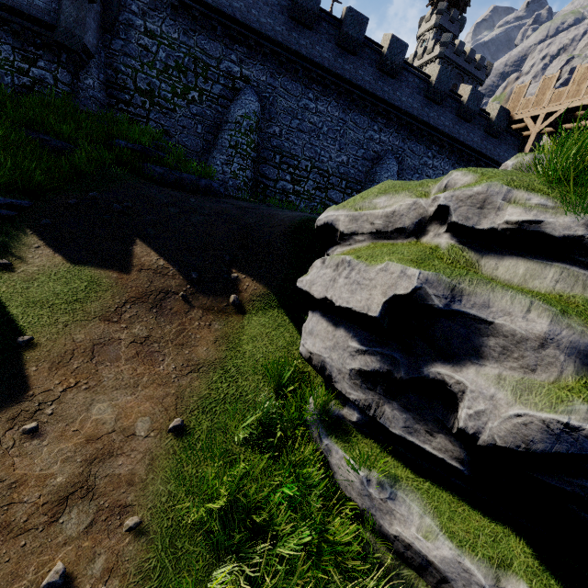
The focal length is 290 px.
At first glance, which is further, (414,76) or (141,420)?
(414,76)

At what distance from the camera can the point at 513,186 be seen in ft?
13.5

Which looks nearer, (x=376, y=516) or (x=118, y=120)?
(x=376, y=516)

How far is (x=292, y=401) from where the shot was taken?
5.94 m

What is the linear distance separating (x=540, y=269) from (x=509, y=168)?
8.66ft

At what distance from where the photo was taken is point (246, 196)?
17.1 m

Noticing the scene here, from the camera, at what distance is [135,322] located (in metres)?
6.75

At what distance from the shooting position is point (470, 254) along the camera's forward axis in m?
4.41

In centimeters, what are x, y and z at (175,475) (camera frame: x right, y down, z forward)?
(-187, 286, 463)

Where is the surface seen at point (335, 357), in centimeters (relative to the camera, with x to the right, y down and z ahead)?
(76, 117, 538)

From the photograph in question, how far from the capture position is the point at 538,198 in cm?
391

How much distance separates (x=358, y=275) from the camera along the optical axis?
4.55 metres

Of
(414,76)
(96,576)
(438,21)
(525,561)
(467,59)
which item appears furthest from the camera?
(438,21)

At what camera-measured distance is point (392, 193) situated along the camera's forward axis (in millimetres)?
5445

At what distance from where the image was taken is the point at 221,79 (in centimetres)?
1666

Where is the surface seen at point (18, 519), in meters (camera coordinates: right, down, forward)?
(-3.33, 2.73, 3.56)

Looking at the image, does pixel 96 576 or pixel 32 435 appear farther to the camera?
pixel 32 435

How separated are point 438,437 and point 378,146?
20.8 metres

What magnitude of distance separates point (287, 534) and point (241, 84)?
66.8ft

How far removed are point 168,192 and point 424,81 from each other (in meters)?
18.9

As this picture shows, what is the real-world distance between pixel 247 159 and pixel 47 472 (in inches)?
656

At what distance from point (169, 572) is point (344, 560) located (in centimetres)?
256

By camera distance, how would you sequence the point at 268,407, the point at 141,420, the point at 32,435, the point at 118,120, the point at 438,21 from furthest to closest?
the point at 438,21
the point at 118,120
the point at 268,407
the point at 141,420
the point at 32,435
